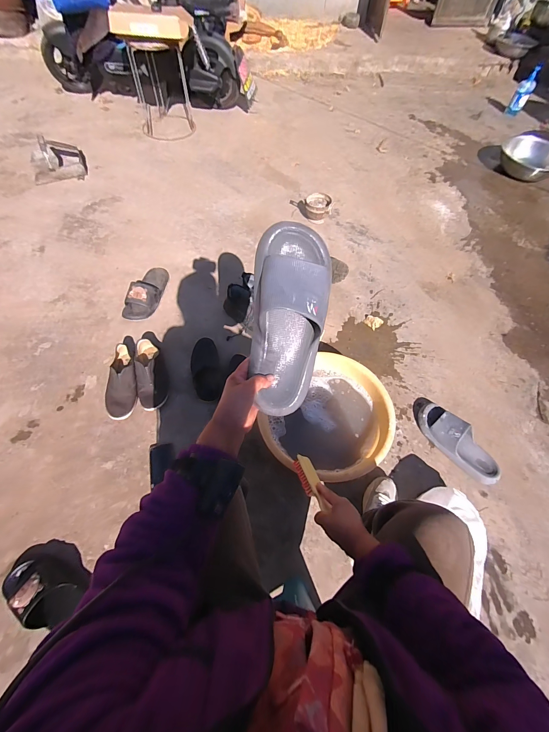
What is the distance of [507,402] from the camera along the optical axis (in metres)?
1.110

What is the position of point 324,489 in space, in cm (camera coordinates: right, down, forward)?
(9.9, 24.6, 59.5)

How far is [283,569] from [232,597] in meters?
0.457

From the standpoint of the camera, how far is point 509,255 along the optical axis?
159.3cm

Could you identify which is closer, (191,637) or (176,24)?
(191,637)

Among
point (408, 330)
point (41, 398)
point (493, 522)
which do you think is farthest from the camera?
point (408, 330)

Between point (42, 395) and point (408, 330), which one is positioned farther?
point (408, 330)

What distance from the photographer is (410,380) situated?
115.2 cm

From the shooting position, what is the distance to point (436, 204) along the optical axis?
5.906ft

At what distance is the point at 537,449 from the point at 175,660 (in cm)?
128.1

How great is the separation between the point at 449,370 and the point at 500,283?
66.4 cm

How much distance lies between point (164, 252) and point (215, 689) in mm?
1581

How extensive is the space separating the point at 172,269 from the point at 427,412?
1.249 meters

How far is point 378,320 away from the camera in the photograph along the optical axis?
1273 mm

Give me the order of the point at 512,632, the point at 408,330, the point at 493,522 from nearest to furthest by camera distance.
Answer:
1. the point at 512,632
2. the point at 493,522
3. the point at 408,330

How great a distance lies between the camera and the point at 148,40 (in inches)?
71.56

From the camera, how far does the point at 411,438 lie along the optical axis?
1034mm

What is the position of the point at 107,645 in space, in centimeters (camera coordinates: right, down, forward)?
(-12.8, 21.4, 22.8)

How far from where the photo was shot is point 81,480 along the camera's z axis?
933 millimetres

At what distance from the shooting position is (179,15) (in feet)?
5.822

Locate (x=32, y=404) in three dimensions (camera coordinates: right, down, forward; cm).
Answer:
(-84.4, 13.3, 105.2)

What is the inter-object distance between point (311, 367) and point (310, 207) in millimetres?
1381
